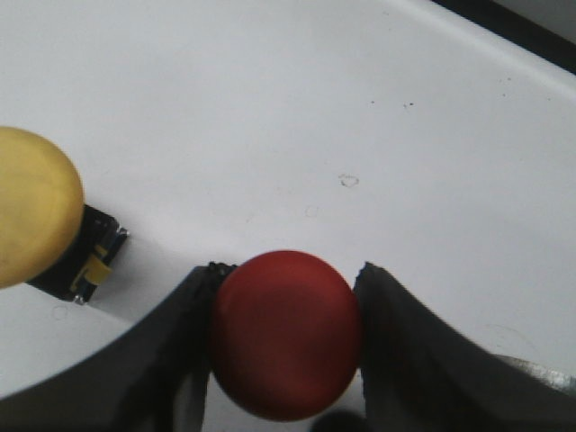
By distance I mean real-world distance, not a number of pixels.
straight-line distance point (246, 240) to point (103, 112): 81 mm
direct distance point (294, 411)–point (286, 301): 24 mm
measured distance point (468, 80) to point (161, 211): 169 mm
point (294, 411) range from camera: 98 mm
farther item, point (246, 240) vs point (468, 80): Point (468, 80)
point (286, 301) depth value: 104 mm
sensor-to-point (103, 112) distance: 187 mm
